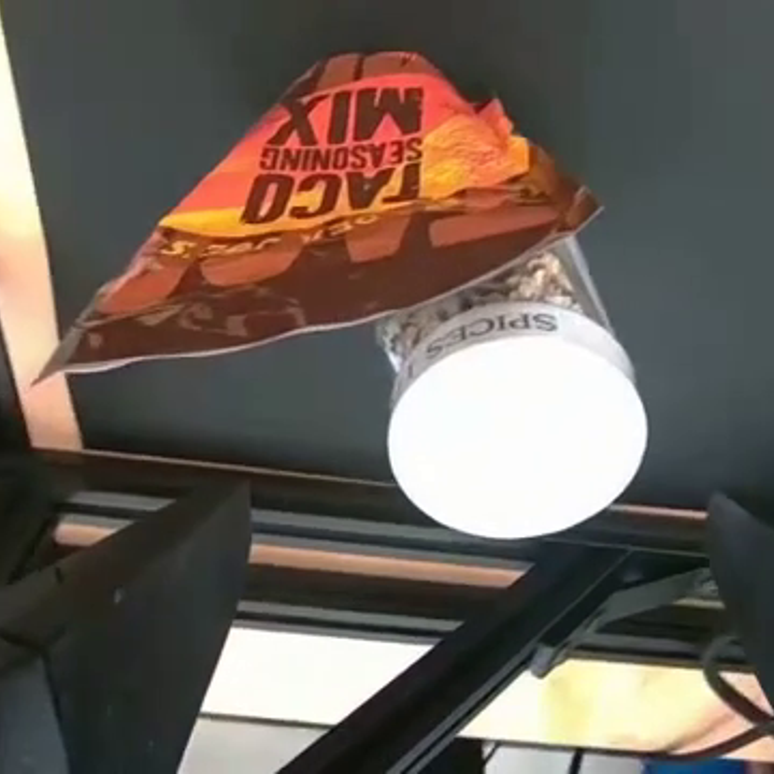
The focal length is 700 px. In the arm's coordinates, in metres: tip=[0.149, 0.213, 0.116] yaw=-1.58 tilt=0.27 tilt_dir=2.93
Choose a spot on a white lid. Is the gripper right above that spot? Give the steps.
White lid: pixel (517, 431)
Spot straight below the gripper: (484, 426)
Gap right in the picture ~ 0.006 m
Gap up in the picture ~ -0.001 m
Picture right, in the arm's axes = (cos(yaw), sin(yaw)) = (cos(-1.58), sin(-1.58)) = (-0.009, -1.000)
Picture up, in the arm's axes = (-sin(yaw), cos(yaw)) = (1.000, -0.009)
Move = gap right * picture right + gap up * picture up = 0.006 * (-0.009, -1.000) + (-0.001) * (1.000, -0.009) = (-0.001, -0.006) m
New position = tip + move = (0.149, 0.213) + (-0.001, -0.006) = (0.148, 0.207) m
Distance to move = sqrt((-0.001)**2 + (-0.006)**2) = 0.006 m
Lined up (within 0.02 m)? 0.006 < 0.02, so yes
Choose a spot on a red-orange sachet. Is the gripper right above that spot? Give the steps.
Red-orange sachet: pixel (321, 205)
Spot straight below the gripper: (484, 426)
Gap right in the picture ~ -0.033 m
Gap up in the picture ~ 0.029 m
Picture right, in the arm's axes = (cos(yaw), sin(yaw)) = (cos(-1.58), sin(-1.58)) = (-0.009, -1.000)
Picture up, in the arm's axes = (-sin(yaw), cos(yaw)) = (1.000, -0.009)
Move = gap right * picture right + gap up * picture up = -0.033 * (-0.009, -1.000) + 0.029 * (1.000, -0.009) = (0.029, 0.033) m
New position = tip + move = (0.149, 0.213) + (0.029, 0.033) = (0.178, 0.246) m
Distance to move = sqrt(0.029**2 + 0.033**2) = 0.044 m
Lined up (within 0.02 m)? 0.044 >= 0.02, so no
